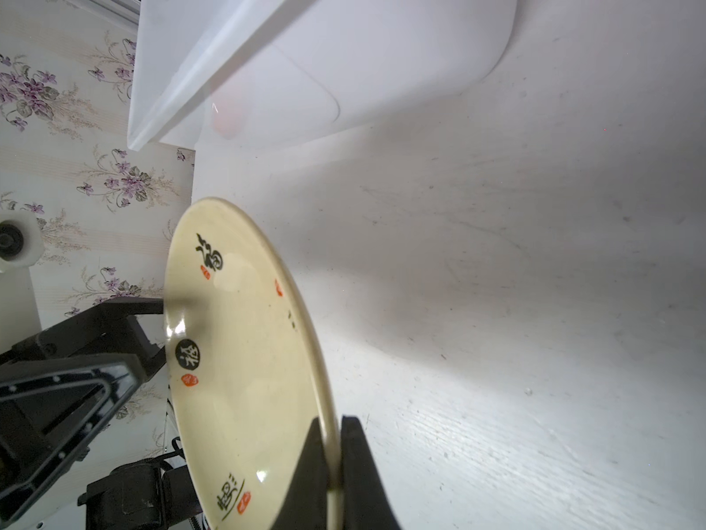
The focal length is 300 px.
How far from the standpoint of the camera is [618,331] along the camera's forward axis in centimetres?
14.5

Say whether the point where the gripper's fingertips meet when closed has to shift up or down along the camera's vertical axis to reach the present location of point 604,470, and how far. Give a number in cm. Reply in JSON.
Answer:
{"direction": "down", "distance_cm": 3.6}

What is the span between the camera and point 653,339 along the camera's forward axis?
137 mm

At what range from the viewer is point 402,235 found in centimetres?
23.0

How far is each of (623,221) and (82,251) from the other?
0.787 m

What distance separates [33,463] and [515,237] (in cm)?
27.3

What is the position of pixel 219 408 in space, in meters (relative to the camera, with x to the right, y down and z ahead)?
(-0.081, 0.080, 0.172)

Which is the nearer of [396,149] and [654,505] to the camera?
[654,505]

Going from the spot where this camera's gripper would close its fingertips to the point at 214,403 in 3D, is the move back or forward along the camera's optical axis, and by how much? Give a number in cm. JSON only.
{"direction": "forward", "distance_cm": 8.0}

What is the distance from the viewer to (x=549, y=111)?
6.64 inches

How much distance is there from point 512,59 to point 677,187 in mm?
104

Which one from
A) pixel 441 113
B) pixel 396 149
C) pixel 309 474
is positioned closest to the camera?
pixel 309 474

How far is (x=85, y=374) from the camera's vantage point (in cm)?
14.2

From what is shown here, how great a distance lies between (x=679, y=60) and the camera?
0.137 m

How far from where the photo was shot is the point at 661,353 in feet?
0.444

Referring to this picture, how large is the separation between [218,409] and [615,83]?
0.858 ft

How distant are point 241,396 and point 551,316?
0.169m

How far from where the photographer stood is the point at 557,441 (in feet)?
0.516

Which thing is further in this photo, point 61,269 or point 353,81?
point 61,269

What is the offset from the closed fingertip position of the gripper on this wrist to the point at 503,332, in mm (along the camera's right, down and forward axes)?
(92, -14, 82)

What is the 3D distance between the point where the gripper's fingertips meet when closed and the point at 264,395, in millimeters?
62

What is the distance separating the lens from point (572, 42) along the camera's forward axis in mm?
163

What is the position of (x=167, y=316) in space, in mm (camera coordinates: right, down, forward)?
(-127, 32, 191)

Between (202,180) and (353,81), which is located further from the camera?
(202,180)

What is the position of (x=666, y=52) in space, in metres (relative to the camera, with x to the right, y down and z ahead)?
(0.135, -0.086, 0.140)

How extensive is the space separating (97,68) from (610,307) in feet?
2.798

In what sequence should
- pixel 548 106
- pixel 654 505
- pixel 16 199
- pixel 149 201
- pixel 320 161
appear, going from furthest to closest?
1. pixel 149 201
2. pixel 16 199
3. pixel 320 161
4. pixel 548 106
5. pixel 654 505
